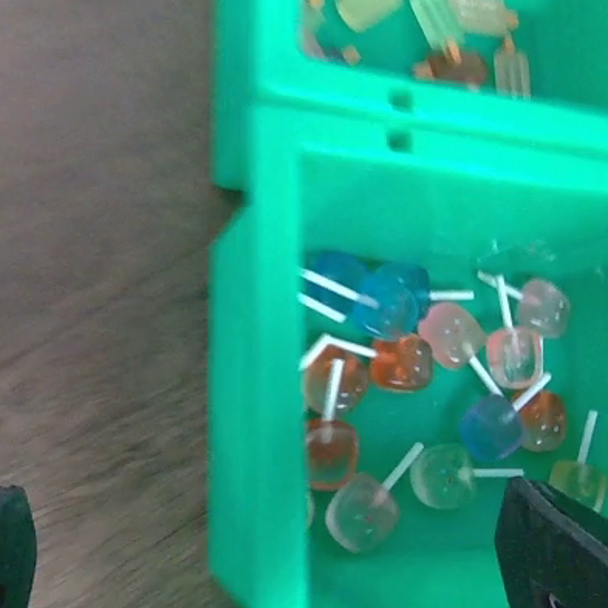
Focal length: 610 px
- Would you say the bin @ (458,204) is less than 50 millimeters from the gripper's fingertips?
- no
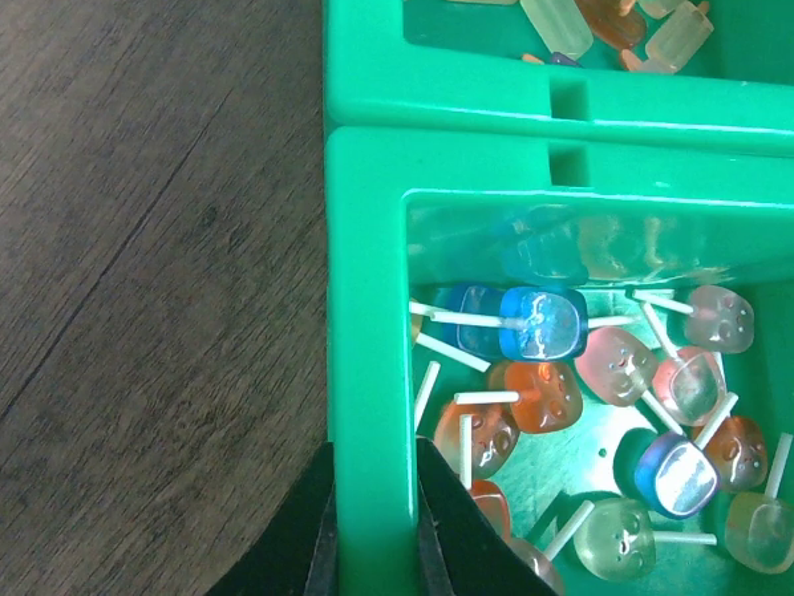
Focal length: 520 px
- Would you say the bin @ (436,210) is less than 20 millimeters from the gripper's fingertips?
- no
